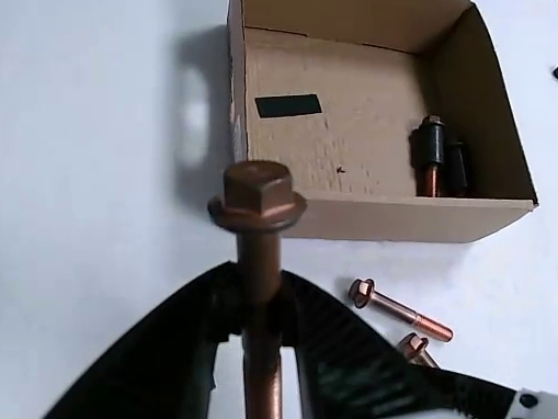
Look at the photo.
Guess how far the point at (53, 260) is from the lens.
about 29cm

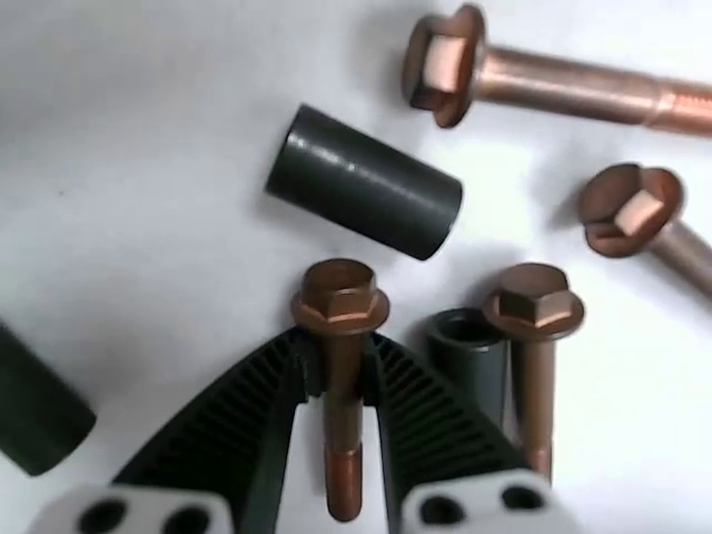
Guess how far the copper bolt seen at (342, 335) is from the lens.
about 11cm

